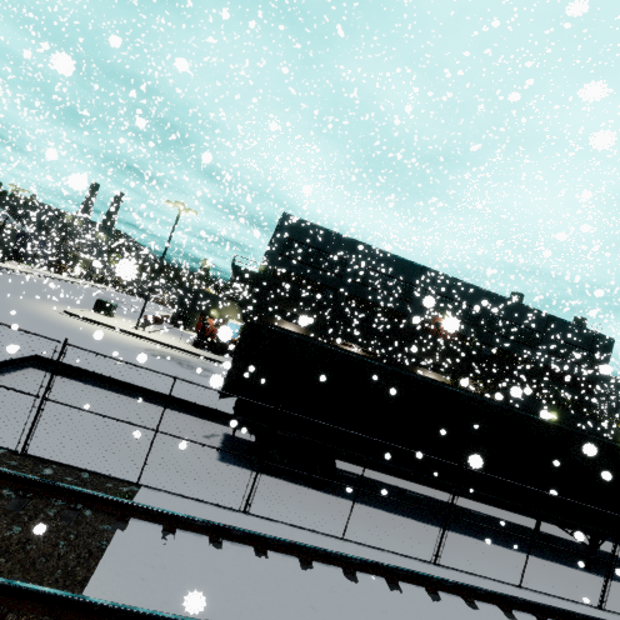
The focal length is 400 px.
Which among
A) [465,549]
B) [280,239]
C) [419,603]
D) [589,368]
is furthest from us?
[589,368]

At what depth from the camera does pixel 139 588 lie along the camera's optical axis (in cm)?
478

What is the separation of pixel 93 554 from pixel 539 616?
7706mm

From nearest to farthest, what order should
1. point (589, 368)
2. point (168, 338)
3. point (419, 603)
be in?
1. point (419, 603)
2. point (168, 338)
3. point (589, 368)

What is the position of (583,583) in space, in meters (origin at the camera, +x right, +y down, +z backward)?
(7.58, 7.58, -11.60)

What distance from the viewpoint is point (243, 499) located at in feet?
25.4

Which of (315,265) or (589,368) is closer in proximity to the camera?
(315,265)

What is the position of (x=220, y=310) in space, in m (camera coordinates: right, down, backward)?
(-10.68, 0.03, -47.33)

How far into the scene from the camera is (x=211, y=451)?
37.8 ft

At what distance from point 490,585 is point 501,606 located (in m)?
0.98

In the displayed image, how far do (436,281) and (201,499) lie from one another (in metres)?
39.9

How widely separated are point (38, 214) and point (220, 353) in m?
62.9

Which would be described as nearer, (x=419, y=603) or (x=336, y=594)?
(x=336, y=594)

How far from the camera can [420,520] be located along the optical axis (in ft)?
39.3

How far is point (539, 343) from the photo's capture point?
4610 cm

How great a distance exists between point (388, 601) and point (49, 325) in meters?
21.1

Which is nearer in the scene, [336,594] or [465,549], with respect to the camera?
[336,594]

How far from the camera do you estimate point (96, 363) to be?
1512 centimetres

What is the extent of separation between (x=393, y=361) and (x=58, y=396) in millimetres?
35113

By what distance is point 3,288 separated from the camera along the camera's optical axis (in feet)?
95.5

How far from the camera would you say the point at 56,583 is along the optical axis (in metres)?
4.46

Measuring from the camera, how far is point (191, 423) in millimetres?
13519

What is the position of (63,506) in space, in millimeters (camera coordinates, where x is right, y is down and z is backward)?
(-3605, 2865, -5825)
